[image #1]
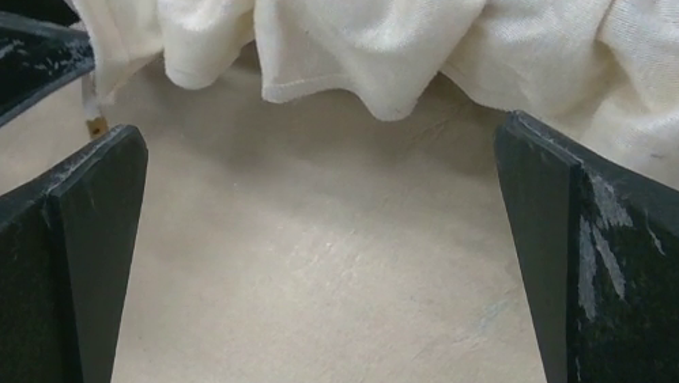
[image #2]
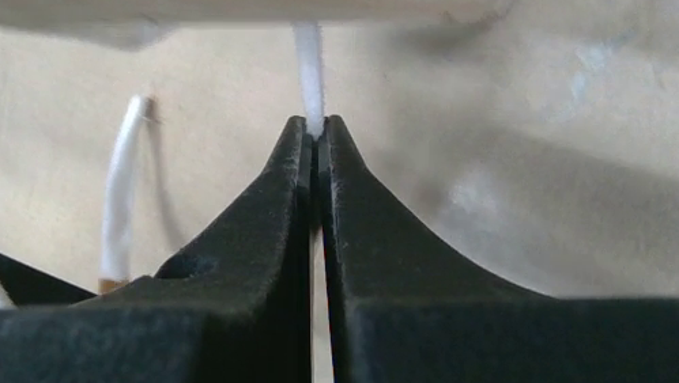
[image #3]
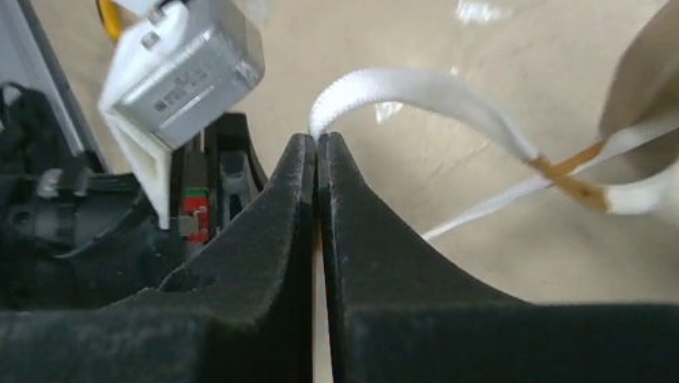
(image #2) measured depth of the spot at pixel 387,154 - 18.1 cm.
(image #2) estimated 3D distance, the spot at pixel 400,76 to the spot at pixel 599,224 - 6.6 cm.
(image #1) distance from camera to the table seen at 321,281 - 32.8 cm.
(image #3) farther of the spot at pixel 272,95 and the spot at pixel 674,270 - The spot at pixel 272,95.
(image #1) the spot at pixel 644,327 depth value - 8.4 cm.
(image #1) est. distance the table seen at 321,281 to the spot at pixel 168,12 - 16.4 cm.
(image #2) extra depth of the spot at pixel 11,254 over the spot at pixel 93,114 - 8.0 cm.
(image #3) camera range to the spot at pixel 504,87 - 32.7 cm.
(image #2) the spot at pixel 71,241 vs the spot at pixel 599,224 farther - The spot at pixel 71,241.
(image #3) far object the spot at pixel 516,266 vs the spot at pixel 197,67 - The spot at pixel 516,266.
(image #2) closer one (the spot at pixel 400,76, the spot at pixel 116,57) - The spot at pixel 400,76.
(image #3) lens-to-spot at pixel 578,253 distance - 30.9 cm.
